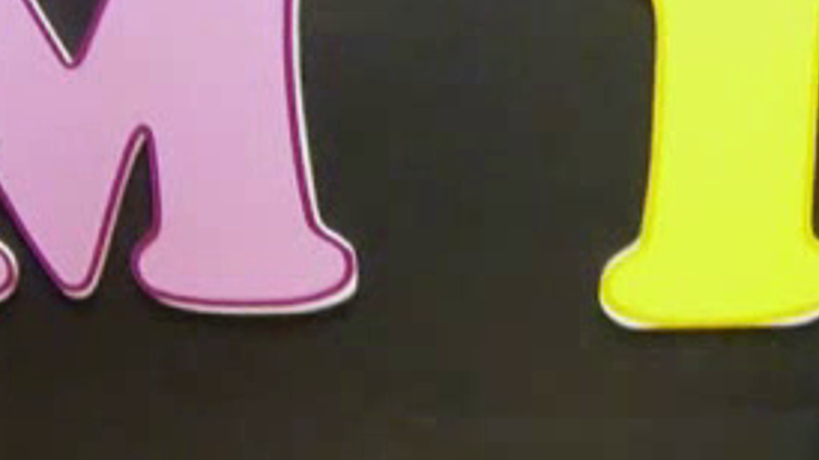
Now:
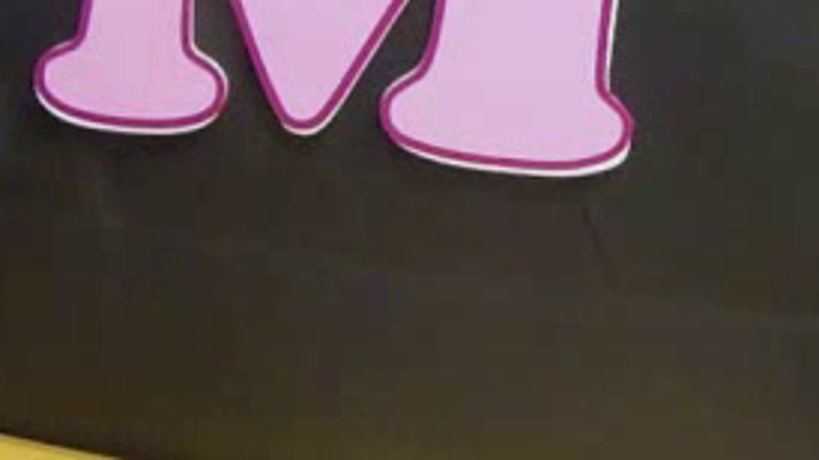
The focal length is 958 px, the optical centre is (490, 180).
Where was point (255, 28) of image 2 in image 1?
[21, 213]
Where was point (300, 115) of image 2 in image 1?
[73, 280]
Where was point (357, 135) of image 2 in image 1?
[123, 293]
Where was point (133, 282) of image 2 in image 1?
[4, 429]
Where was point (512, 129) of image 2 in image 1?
[247, 274]
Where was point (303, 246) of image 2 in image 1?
[118, 391]
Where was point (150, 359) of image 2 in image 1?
out of view
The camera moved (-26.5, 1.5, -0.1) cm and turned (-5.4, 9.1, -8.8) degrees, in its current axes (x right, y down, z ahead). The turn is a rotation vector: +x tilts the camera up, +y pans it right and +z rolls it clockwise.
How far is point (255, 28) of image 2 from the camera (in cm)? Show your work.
Same point in image 1: (21, 213)
Lens distortion: too large to triangulate
Depth by eye ≈ 54.6 cm
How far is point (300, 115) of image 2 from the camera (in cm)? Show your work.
Same point in image 1: (73, 280)
Lens distortion: too large to triangulate
Depth by eye ≈ 56.5 cm
